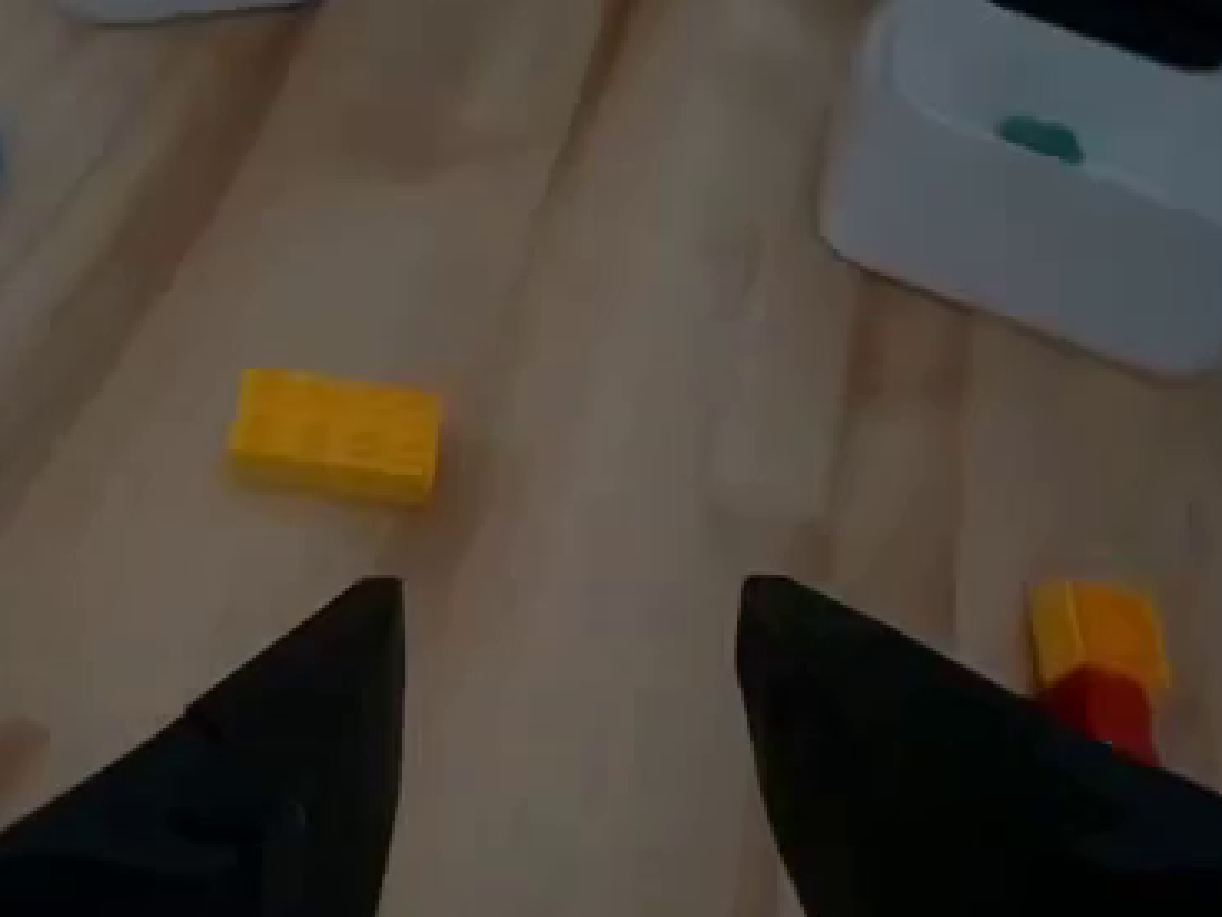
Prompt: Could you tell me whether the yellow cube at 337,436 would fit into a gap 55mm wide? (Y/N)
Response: Y.

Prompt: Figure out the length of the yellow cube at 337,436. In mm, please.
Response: Approx. 63mm.

